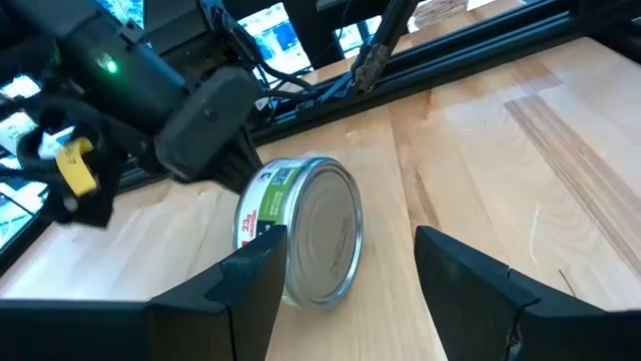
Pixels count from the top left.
how far sideways is the green-labelled tin at column 304, row 241 from the tool tip
(Unit: inches)
Left by 0.8 inches
In the wrist-mounted camera's picture, how far above or below the tool's aim does the green-labelled tin at column 304, row 241 appear in inches?
Down by 1.0 inches
Compute the distance along the gripper's forward axis from the finger tips to the green-labelled tin at column 304, row 241. (Unit: inches)
1.7 inches
